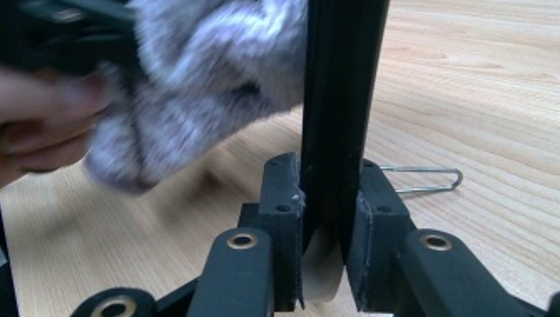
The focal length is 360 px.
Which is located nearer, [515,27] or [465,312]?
[465,312]

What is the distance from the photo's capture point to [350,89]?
0.073m

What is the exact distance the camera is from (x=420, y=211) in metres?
0.185

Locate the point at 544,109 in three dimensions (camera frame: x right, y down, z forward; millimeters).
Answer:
(175, -33, 236)

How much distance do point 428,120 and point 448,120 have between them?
0.51 inches

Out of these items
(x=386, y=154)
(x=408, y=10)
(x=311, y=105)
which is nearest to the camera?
(x=311, y=105)

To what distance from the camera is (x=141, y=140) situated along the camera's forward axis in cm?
15.7

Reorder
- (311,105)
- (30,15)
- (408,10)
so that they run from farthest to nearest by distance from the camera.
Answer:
1. (408,10)
2. (30,15)
3. (311,105)

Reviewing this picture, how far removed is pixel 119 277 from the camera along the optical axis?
0.610ft

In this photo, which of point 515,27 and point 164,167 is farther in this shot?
point 515,27

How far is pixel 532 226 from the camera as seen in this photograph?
16.5 centimetres

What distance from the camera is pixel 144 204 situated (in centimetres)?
23.3

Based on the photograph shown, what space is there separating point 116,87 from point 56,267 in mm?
120

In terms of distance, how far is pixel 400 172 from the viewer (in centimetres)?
21.2

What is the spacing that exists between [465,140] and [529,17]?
9.30 inches

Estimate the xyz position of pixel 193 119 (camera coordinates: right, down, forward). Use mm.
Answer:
(-36, -16, 152)

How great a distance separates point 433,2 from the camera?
1.510ft

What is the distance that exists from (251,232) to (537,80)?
0.935 ft

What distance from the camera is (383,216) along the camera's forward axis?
7.7 centimetres

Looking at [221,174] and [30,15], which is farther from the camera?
[221,174]

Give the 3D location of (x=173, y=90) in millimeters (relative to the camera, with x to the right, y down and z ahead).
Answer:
(-43, -27, 150)

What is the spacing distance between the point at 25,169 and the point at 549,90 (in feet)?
1.088
